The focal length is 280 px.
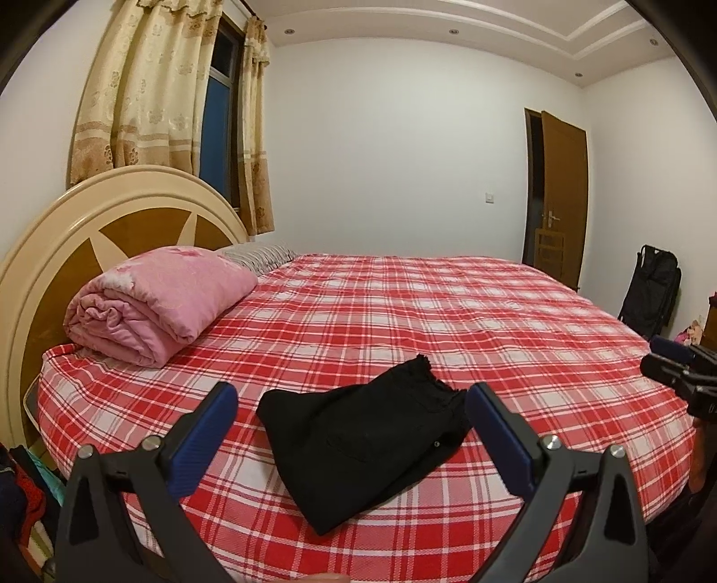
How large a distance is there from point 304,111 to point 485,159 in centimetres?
172.6

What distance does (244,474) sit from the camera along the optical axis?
0.294m

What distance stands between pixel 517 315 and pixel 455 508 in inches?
26.86

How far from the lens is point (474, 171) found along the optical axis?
2.121m

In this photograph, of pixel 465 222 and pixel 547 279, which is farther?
pixel 465 222

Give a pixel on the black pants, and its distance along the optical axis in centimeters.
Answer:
(363, 444), 31.8 centimeters

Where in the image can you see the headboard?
(58,233)

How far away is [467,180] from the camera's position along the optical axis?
2163mm

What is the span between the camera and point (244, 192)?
1690 mm

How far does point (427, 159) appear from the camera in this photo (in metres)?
2.123

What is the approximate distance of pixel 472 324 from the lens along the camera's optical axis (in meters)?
0.722

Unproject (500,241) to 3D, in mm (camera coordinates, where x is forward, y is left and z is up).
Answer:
(2333, -1466, 622)

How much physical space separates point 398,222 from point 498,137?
1.371 metres

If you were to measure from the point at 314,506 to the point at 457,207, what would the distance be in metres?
2.520

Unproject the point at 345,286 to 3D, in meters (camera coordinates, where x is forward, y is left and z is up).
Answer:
(1.026, 0.017, 0.071)

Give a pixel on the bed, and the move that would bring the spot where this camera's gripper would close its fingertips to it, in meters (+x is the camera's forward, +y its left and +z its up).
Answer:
(448,323), offset (0.610, -0.279, -0.017)

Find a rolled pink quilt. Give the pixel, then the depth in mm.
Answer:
[157, 305], 471 mm

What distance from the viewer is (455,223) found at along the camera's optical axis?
2.308 m

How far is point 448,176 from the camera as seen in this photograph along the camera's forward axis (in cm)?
216.5

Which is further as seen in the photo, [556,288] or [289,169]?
[289,169]

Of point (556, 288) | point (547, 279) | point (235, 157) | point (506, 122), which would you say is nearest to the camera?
point (556, 288)
